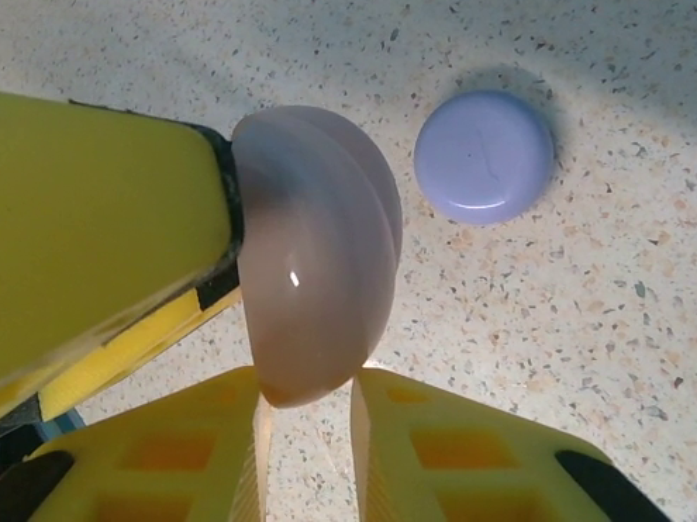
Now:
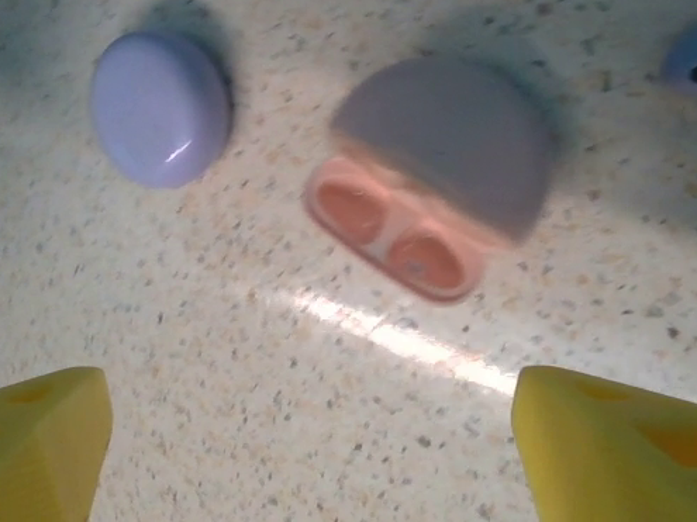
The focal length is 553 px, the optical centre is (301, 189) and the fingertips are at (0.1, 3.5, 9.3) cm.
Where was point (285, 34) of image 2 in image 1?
[628, 139]
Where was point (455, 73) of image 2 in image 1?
out of view
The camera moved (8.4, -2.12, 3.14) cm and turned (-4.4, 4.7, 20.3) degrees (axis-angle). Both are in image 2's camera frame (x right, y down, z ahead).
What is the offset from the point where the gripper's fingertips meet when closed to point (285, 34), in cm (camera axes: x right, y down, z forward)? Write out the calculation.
Match in image 1: (628, 139)
Lens distortion: small
With the camera's turn undone = (628, 139) rotated by (4.4, -4.7, -20.3) degrees = (532, -1)
Parallax in x = 532 − 285 = 247 px
Pixels from centre = 532 − 301 = 231 px
Depth = (focal length × move right − pixels from centre × move ahead) ÷ parallax = (553 × 8.4 − 231 × 3.14) ÷ 247 = (4645.2 − 725.34) ÷ 247 = 3919.86 ÷ 247 = 15.9 cm
Right of the camera = (x − centre x) × depth ÷ focal length = (285 − 301) × 15.9 ÷ 553 = -0.5 cm
Down from the camera = (y − centre y) × depth ÷ focal length = (34 − 189) × 15.9 ÷ 553 = -4.5 cm
Offset = (right, down, depth) − fingertips = (-0.5, -4.5, 15.9) − (0.1, 3.5, 9.3) = (-0.6, -8.0, 6.6) cm
Between the fingers? no
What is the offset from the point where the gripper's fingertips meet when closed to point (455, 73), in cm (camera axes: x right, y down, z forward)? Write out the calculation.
Match in image 1: out of view, so can't triangulate
Depth ≈ 12.7 cm
Right of the camera = (x − centre x) × depth ÷ focal length = (455 − 301) × 12.7 ÷ 553 = 3.5 cm
Down from the camera = (y − centre y) × depth ÷ focal length = (73 − 189) × 12.7 ÷ 553 = -2.7 cm
Offset = (right, down, depth) − fingertips = (3.5, -2.7, 12.7) − (0.1, 3.5, 9.3) = (3.4, -6.2, 3.4) cm
Between the fingers? no
